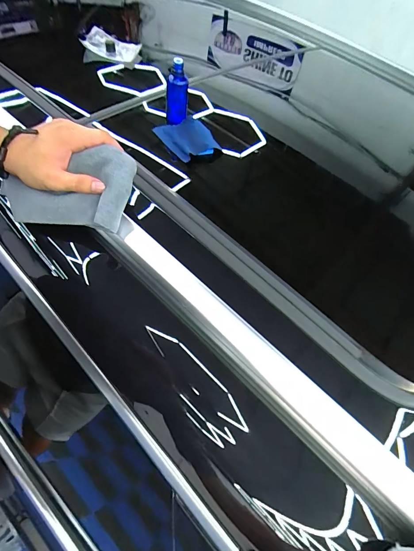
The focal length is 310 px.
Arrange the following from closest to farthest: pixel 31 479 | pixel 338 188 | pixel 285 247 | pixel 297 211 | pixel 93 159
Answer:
1. pixel 93 159
2. pixel 31 479
3. pixel 338 188
4. pixel 297 211
5. pixel 285 247

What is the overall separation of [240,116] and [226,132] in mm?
128

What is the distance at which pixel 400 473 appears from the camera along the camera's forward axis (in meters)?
0.288

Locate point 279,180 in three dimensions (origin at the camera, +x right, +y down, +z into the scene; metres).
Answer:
(0.390, -0.514, 1.660)

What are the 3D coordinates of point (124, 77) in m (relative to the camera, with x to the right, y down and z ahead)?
(-0.413, -0.995, 1.541)

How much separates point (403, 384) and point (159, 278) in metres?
0.311

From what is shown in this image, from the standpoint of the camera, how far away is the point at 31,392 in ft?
2.078

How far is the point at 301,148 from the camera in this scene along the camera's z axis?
1361 millimetres

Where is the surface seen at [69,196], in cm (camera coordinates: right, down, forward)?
(-17.0, -9.7, 38.0)

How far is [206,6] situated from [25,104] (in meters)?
1.064

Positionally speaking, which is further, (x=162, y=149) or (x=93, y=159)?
(x=162, y=149)

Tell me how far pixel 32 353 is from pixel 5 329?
8.2 centimetres

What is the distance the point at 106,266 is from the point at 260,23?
1.224 metres

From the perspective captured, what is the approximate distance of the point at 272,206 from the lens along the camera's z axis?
1.879 metres

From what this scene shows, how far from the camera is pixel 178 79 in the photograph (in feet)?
1.640

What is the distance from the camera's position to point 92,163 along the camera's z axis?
37.2cm

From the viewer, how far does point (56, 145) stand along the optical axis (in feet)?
1.167

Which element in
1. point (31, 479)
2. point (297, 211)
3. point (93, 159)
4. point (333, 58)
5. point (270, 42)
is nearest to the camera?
point (93, 159)

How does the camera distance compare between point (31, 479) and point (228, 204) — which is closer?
point (31, 479)

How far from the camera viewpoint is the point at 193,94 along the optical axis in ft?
4.470

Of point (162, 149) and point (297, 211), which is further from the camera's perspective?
point (297, 211)

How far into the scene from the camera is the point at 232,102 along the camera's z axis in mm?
1287

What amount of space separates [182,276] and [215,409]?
17.2 centimetres
